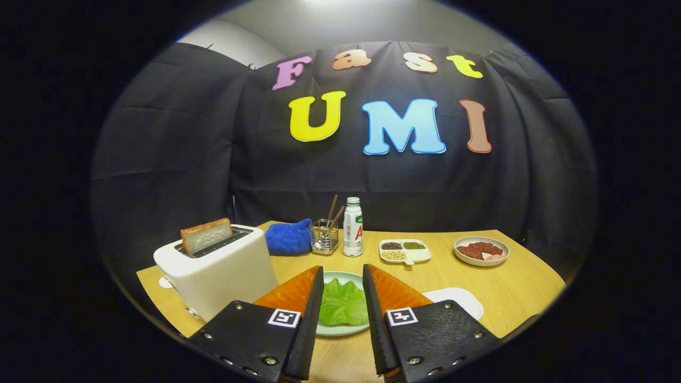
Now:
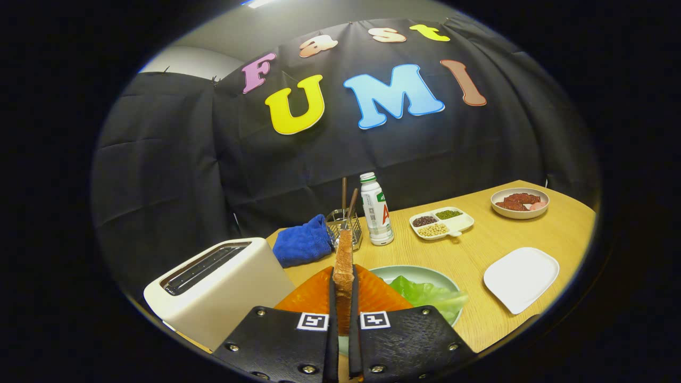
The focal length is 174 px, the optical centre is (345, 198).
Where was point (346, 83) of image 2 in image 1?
[364, 106]
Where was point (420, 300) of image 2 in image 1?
[354, 302]
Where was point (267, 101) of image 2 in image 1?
[291, 104]
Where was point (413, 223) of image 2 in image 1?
[381, 246]
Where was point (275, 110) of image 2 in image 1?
[296, 115]
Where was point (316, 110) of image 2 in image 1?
[331, 125]
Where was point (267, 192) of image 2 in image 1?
[268, 187]
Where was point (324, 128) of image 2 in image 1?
[333, 144]
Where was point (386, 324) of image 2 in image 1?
on the gripper
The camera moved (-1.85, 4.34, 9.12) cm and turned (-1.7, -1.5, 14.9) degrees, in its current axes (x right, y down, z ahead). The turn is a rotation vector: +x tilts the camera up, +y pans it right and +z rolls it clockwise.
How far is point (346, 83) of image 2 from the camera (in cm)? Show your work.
Match in image 1: (364, 106)
Lens distortion: too large to triangulate
Estimated depth: about 55.4 cm
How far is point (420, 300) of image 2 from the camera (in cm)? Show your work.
Match in image 1: (354, 302)
Lens distortion: too large to triangulate
Estimated depth: about 16.8 cm
